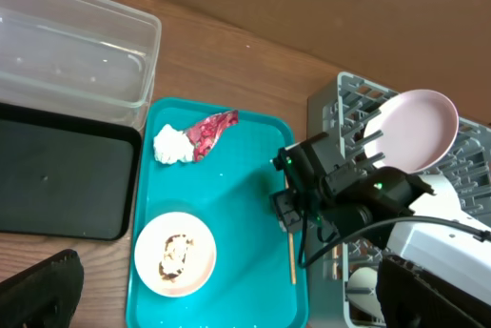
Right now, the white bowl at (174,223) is 0.411m from the gripper tips.
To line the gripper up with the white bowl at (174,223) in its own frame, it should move 0.090m to the left and 0.237m down.
